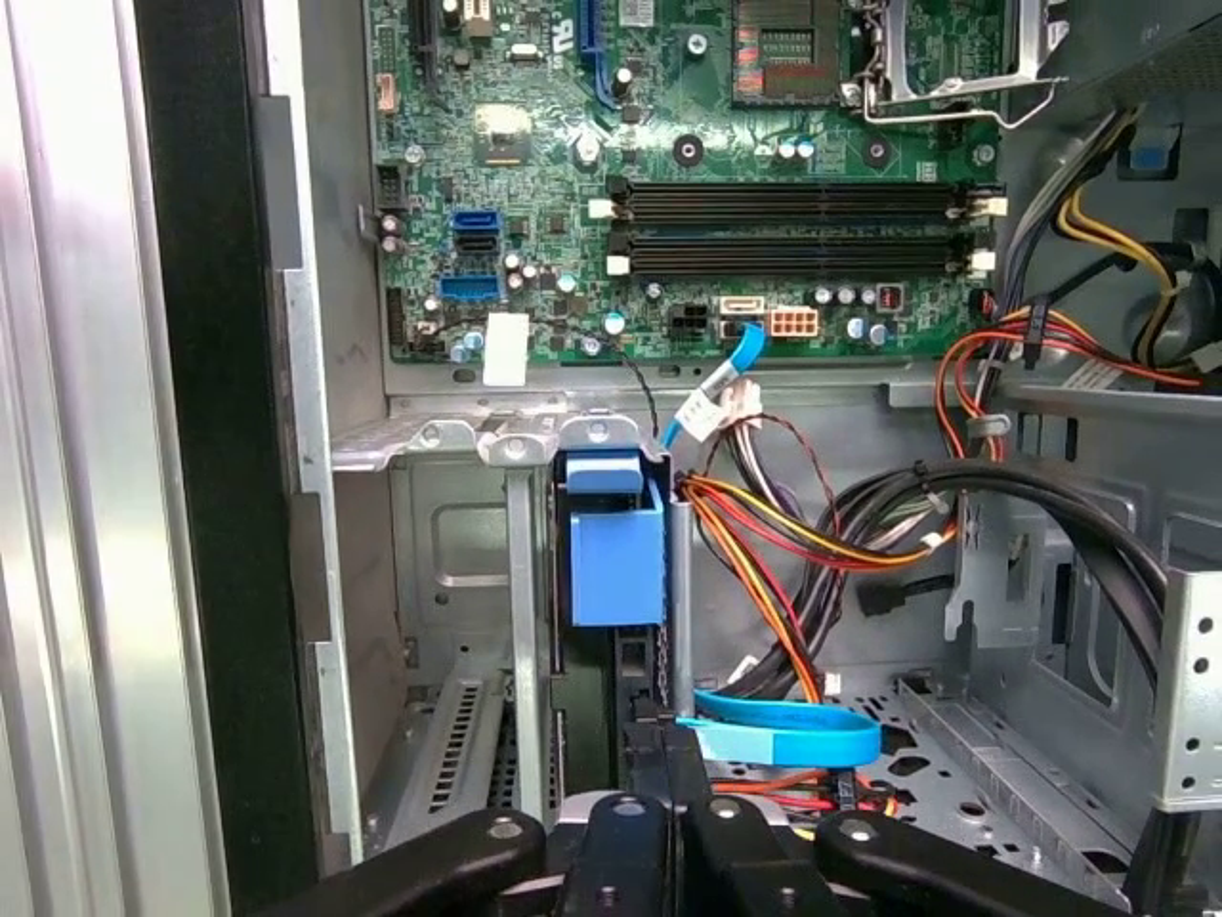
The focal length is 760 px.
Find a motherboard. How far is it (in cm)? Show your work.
Location: (652, 176)
Endpoints: (375, 182), (993, 182)
Size in pixels = 993 - 375 = 618 px
True size ≈ 23.9 cm
Distance = focal length × true size / size in pixels = 760 × 23.9 / 618 = 29.4 cm
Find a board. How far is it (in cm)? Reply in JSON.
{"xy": [516, 138], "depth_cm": 29.1}
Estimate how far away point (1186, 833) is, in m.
0.204
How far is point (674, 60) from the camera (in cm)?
29.1
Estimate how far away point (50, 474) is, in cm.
14.0
